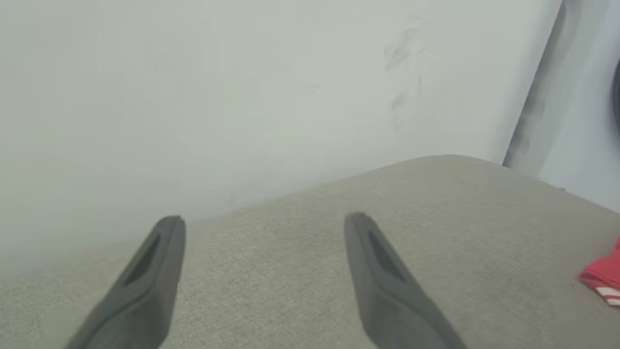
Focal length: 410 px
1. What's the camera depth reading for the surface at (121, 141)? (in inches) Reply in plain English.
Its depth is about 18.3in.
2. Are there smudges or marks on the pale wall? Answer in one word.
Yes
3. How far from the camera would you say the surface at (377, 241) is? (in inches) Reply in plain English.
It's roughly 3.7in from the lens.
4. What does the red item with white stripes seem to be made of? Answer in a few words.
Soft fabric
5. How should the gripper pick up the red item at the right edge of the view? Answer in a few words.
Pinch a fold and lift gently
